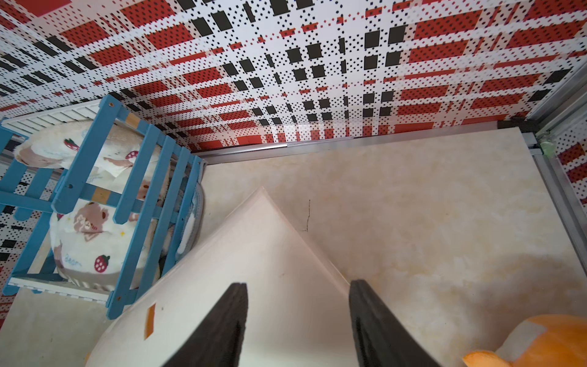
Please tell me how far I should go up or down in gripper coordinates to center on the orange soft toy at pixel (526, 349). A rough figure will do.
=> It's 6 in down in the gripper's frame.
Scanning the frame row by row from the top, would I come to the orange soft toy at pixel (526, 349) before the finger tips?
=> No.
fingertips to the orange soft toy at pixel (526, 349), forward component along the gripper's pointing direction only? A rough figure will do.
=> The orange soft toy at pixel (526, 349): 2 in.
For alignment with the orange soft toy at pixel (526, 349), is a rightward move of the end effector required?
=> yes
